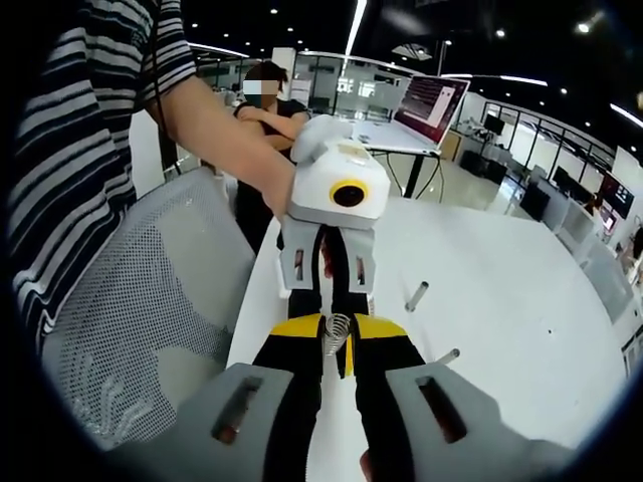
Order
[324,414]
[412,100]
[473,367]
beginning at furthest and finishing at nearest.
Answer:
[412,100], [473,367], [324,414]

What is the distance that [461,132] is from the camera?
3.929m

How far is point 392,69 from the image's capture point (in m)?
3.831

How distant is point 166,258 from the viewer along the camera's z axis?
0.624 ft

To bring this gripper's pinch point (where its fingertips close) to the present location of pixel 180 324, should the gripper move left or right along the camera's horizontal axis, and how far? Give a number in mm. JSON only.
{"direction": "left", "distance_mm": 179}

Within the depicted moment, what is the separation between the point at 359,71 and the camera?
390.3 cm

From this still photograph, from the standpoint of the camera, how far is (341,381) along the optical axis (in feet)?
0.675

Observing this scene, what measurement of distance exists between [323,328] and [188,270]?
208 mm

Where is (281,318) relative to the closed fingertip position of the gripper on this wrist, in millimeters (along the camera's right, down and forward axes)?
(-70, 57, 144)

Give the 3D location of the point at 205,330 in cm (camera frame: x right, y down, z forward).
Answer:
(-16.1, 12.8, 22.0)

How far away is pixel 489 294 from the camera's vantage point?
351mm

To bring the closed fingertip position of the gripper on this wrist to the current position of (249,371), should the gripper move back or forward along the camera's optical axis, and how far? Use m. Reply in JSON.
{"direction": "back", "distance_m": 0.066}

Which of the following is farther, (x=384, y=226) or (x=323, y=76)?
(x=323, y=76)

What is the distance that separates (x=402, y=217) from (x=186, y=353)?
0.567m

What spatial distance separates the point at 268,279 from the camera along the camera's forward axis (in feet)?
1.065

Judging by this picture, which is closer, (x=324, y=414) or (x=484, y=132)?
(x=324, y=414)

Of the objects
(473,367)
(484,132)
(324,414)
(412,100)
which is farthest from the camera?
(484,132)

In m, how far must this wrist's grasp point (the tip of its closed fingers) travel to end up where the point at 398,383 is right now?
0.077

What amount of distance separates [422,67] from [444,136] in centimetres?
514.9

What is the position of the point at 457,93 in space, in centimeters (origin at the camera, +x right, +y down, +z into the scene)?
(39.3, -42.6, 46.3)

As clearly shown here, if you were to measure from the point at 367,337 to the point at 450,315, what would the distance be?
305mm

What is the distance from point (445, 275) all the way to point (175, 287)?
0.465 m

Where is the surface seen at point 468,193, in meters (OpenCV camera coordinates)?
(2.236, -0.626, 2.869)

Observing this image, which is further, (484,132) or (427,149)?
(484,132)

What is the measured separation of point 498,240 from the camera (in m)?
0.556

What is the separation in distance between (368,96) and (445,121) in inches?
185.99

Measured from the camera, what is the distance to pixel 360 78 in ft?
13.156
